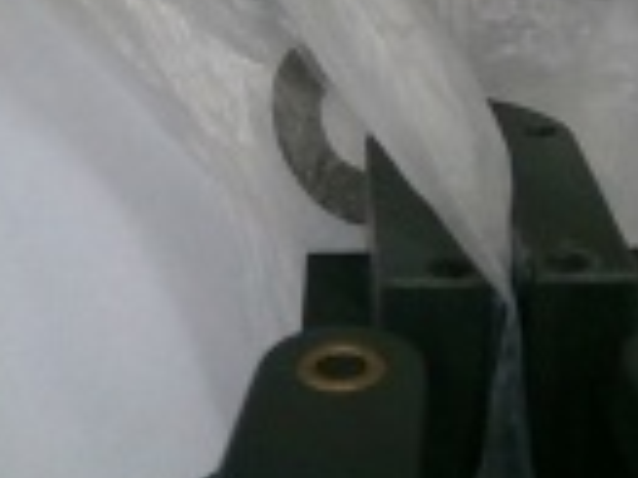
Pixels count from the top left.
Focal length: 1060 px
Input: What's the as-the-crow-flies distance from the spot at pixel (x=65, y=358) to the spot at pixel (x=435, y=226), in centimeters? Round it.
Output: Best guess: 5 centimeters.
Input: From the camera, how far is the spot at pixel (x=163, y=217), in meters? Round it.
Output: Close to 0.12 meters.
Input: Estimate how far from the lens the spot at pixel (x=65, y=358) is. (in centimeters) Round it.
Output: The depth is 12 centimeters.
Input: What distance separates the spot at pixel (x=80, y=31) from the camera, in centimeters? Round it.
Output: The depth is 13 centimeters.
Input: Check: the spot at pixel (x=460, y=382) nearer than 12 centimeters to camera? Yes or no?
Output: yes
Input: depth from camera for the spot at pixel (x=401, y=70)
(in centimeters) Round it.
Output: About 9 centimeters.
